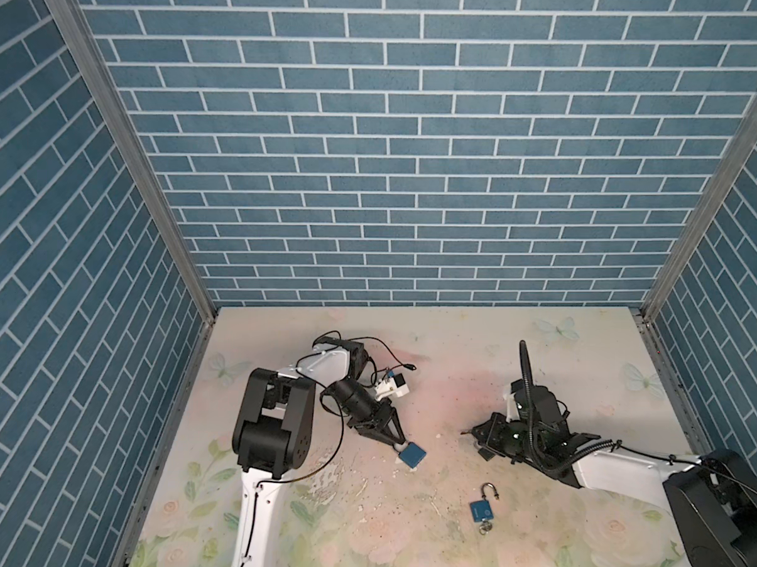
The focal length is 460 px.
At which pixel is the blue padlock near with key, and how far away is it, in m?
(481, 510), 0.883 m
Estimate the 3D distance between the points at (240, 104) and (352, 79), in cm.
21.7
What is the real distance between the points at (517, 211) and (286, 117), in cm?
51.7
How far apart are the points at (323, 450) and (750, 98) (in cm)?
107.2
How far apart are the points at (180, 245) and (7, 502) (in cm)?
63.5
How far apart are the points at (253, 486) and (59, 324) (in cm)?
42.3
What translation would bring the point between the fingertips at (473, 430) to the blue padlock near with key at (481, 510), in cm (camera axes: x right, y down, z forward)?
0.9, 14.5, -5.2
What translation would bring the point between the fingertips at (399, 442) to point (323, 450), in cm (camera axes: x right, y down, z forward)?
-16.1, 1.8, 0.6
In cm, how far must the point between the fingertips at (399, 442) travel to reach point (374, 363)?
17.3
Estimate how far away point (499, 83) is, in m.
0.835
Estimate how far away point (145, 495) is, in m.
0.963
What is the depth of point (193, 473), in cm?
94.9
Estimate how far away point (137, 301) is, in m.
0.958
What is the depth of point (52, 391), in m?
0.724
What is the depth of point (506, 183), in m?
0.985
